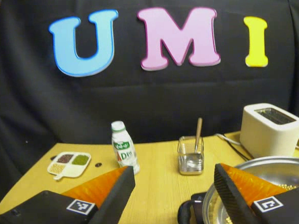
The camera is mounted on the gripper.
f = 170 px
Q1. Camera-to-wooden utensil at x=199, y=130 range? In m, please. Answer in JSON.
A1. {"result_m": 0.489}

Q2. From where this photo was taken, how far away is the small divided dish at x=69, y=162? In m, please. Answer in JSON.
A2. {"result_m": 0.545}

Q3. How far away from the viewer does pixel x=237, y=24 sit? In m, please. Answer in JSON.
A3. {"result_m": 0.583}

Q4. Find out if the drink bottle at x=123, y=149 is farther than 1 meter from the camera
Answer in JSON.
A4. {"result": false}

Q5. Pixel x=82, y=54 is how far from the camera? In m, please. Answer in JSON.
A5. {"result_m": 0.634}

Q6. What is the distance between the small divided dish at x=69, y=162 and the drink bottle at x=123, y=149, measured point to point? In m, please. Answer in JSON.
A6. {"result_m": 0.272}

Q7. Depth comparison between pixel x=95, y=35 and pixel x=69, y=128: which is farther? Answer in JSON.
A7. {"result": "pixel x=69, y=128"}

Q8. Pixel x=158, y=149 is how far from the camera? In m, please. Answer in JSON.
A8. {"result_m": 0.623}

